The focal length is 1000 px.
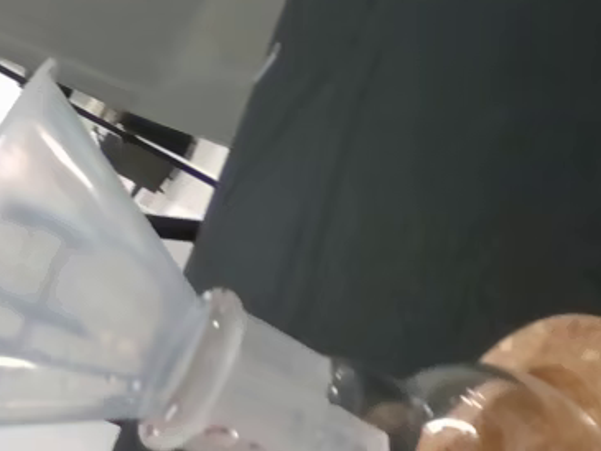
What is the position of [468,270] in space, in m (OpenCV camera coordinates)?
(0.050, 0.013, 0.299)

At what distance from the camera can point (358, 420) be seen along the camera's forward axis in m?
0.161

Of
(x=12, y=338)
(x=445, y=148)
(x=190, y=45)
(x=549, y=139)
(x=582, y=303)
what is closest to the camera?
(x=12, y=338)

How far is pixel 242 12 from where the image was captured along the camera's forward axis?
5.991ft

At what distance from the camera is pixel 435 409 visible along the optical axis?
16.8 cm

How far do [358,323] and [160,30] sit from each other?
161.4cm

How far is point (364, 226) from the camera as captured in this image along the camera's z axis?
405 millimetres

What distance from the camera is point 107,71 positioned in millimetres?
2031

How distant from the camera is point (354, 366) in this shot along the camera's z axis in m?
0.167

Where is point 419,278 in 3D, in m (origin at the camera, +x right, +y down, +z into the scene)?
(0.039, 0.017, 0.329)

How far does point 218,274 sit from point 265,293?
122 mm

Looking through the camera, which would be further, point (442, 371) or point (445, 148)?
point (445, 148)

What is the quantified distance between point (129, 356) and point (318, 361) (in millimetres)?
33

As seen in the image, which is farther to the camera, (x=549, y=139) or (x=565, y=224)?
(x=549, y=139)

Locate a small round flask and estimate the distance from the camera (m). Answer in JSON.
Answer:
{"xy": [463, 445], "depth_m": 0.165}

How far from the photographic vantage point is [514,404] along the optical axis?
0.167 metres

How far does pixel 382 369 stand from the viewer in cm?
32.0

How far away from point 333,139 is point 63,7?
57.50 inches
